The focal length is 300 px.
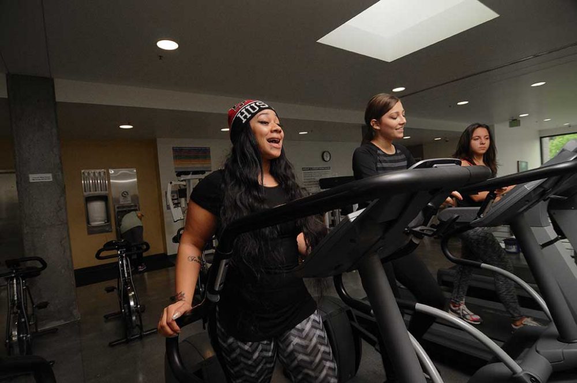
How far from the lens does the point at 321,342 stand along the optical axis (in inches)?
42.5

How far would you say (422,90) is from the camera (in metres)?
5.18

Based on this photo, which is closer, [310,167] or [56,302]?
[56,302]

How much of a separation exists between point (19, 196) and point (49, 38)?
5.56ft

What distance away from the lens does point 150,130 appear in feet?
18.0

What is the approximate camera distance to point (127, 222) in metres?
5.88

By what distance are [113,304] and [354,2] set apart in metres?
4.50

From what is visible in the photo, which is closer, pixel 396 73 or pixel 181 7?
pixel 181 7

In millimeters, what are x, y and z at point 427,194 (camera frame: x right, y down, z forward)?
(251, 5, 537)

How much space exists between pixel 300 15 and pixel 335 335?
2.54 metres

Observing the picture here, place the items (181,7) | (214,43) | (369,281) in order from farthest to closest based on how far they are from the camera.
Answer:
(214,43) > (181,7) > (369,281)

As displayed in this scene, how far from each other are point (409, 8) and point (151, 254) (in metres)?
6.48

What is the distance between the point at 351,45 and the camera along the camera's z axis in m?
3.39

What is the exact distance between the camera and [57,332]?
320cm

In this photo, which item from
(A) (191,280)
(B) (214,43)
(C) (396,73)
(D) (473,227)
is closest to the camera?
(A) (191,280)

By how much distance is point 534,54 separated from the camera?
3896 millimetres

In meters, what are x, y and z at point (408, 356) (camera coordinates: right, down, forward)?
(0.25, 0.34, 0.62)

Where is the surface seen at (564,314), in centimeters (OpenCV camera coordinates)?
(125, 55, 135)

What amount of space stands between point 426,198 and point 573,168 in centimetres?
70

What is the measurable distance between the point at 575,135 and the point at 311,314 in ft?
49.1

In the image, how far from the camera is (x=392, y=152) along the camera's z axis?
1.82 meters

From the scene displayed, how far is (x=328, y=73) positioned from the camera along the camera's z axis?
400 centimetres
